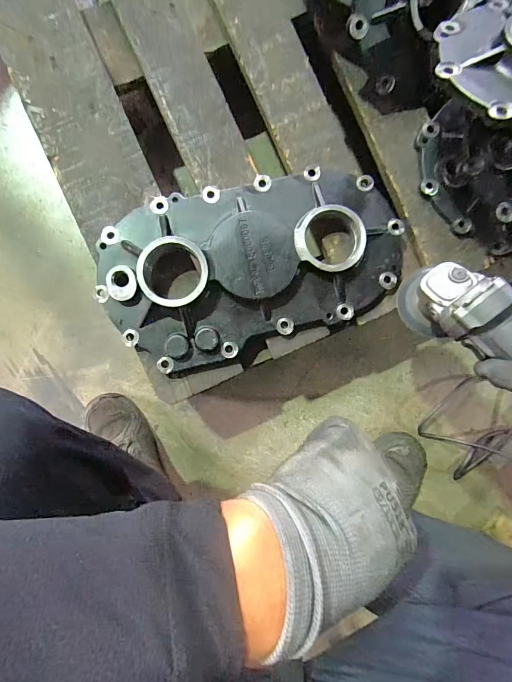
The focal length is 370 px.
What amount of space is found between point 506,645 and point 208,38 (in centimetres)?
76.8

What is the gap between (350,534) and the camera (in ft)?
0.599

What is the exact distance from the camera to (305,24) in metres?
0.531

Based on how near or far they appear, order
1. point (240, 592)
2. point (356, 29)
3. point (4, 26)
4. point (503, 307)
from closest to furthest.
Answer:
point (240, 592)
point (503, 307)
point (356, 29)
point (4, 26)

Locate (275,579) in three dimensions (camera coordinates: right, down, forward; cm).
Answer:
(0.8, 10.1, 15.5)

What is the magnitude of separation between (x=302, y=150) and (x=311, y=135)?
2.3 cm

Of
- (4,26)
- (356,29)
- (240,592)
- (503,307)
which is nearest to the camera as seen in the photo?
(240,592)

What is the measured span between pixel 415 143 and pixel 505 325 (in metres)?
0.296

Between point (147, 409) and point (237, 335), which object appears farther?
point (147, 409)

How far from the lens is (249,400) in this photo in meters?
0.653

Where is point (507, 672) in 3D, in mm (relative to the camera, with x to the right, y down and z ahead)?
(195, 258, 286)

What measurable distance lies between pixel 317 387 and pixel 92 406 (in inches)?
14.98

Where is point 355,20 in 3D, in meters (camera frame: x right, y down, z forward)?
(0.117, -0.380, 0.437)

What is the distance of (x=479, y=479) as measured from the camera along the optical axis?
0.655 metres

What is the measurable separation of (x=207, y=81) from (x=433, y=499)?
0.762m

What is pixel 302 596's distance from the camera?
0.155 m

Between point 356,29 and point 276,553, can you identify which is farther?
point 356,29

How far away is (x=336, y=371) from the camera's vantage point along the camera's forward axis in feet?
2.155

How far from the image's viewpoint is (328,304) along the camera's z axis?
50.3 centimetres

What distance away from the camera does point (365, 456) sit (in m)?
0.224

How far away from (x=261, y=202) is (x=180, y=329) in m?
0.202

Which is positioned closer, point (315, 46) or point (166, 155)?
point (315, 46)

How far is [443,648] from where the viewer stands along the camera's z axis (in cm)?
32.6
